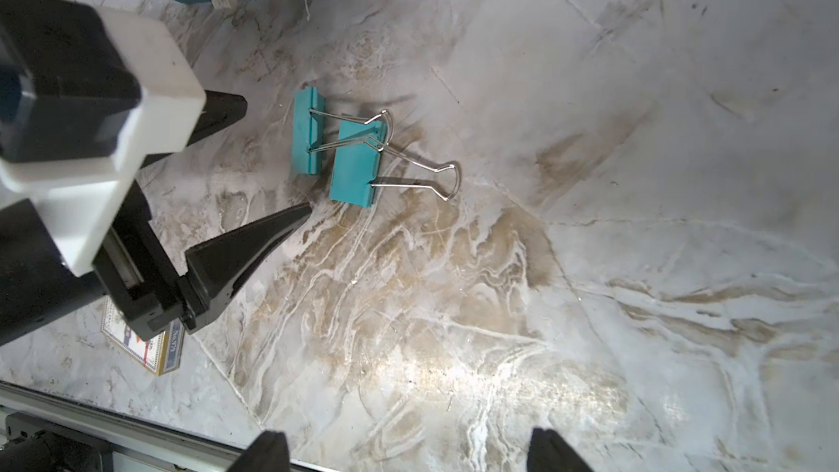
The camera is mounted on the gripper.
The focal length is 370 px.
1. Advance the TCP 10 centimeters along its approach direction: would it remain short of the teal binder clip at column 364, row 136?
Yes
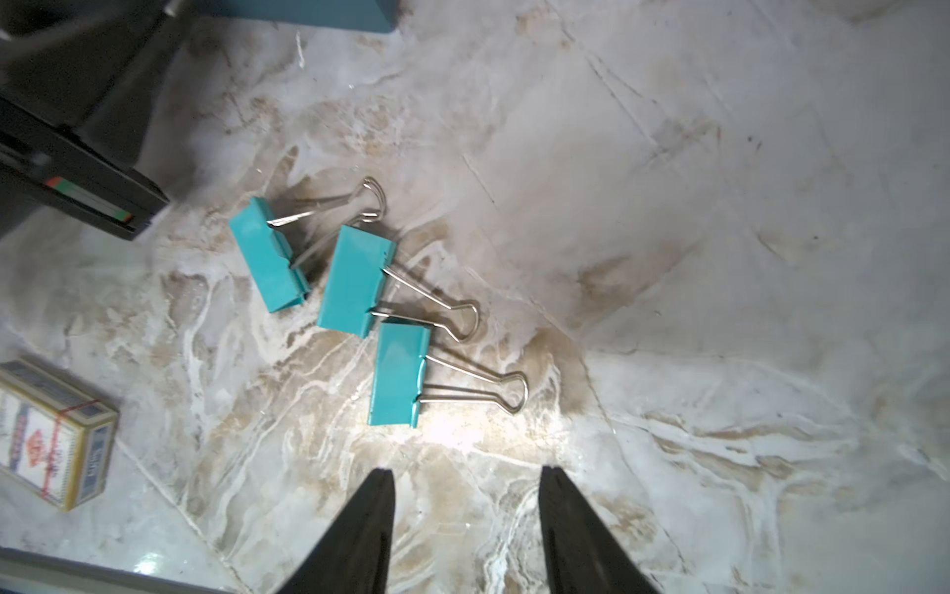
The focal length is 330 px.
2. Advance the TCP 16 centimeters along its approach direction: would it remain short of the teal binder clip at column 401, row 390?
No
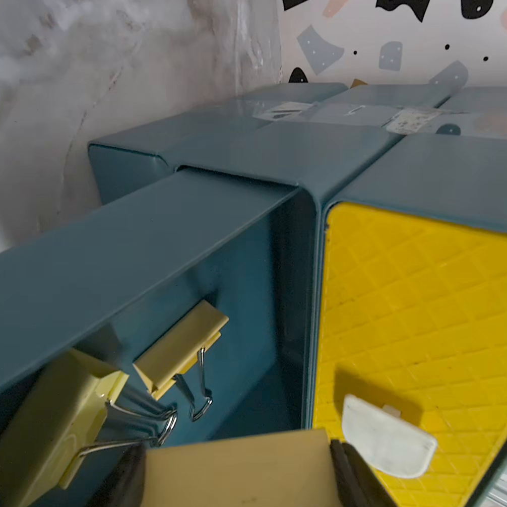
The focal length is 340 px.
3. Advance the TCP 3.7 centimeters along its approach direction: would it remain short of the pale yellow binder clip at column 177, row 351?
Yes
